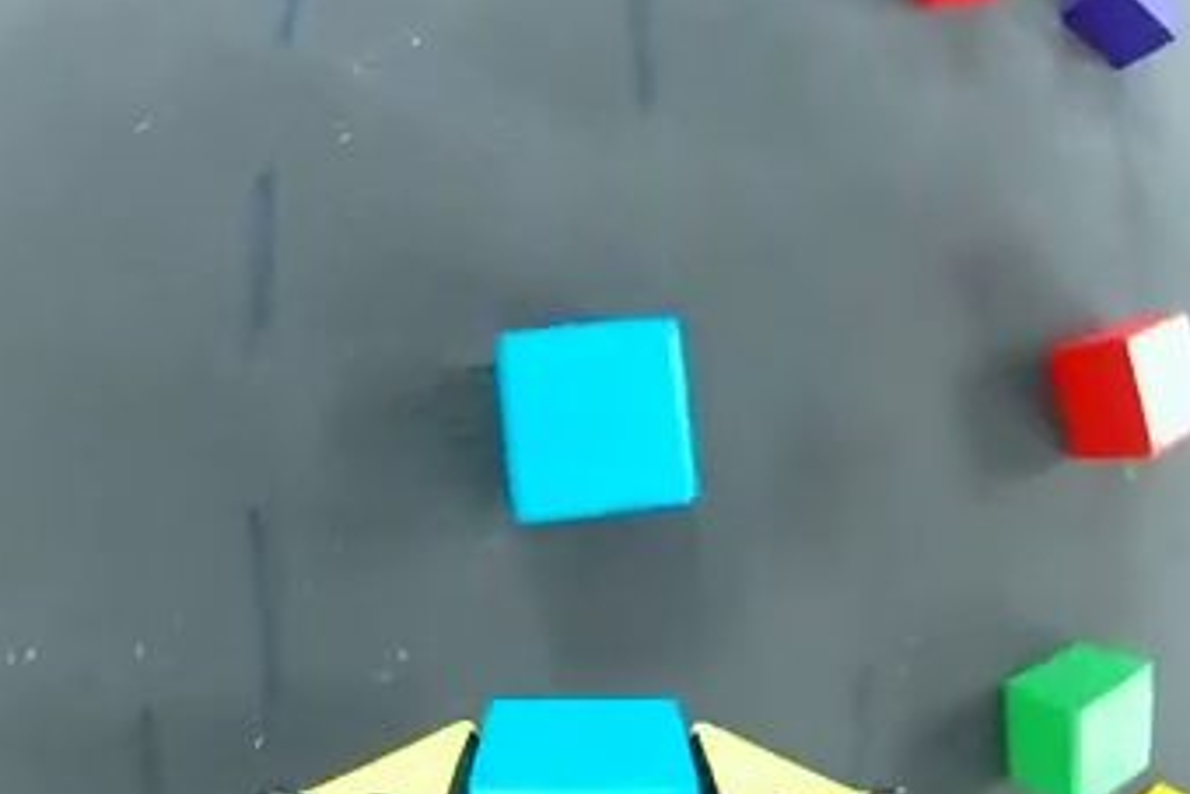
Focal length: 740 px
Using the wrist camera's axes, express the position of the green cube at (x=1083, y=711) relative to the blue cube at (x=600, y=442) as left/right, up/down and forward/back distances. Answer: right: 11.1 cm, down: 6.0 cm, forward: 1.3 cm
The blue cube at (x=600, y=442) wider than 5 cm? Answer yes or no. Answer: no
